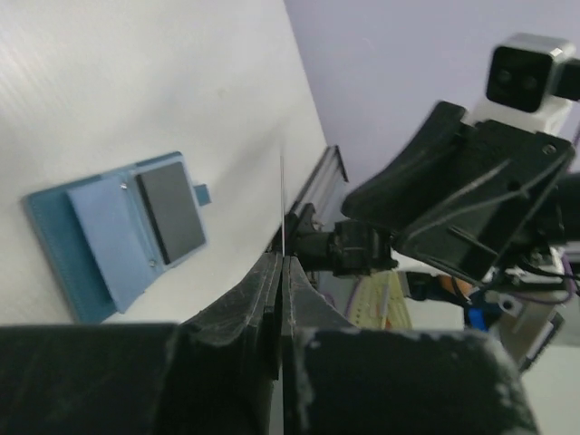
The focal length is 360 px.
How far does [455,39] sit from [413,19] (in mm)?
77

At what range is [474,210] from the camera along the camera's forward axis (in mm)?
210

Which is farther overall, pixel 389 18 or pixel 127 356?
pixel 389 18

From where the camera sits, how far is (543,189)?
8.34 inches

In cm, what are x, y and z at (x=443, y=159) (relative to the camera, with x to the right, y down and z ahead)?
(10.4, -4.2, 24.5)

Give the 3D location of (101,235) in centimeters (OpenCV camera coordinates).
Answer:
(-13.6, 1.0, 24.8)

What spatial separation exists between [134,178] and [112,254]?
7.3cm

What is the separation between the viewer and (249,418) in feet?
0.24

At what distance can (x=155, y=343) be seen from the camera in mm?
32

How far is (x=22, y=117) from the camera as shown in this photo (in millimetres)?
233

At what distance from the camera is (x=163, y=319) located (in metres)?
0.33

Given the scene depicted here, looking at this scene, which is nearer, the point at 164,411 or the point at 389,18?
the point at 164,411

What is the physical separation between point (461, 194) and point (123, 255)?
0.24 meters

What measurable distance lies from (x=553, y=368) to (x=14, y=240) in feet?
8.91

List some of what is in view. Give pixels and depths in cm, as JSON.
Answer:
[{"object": "card holder", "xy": [96, 240], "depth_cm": 24.3}]

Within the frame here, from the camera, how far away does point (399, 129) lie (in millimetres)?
712

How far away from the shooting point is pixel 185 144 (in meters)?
0.37

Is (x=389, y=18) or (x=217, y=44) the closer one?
(x=217, y=44)
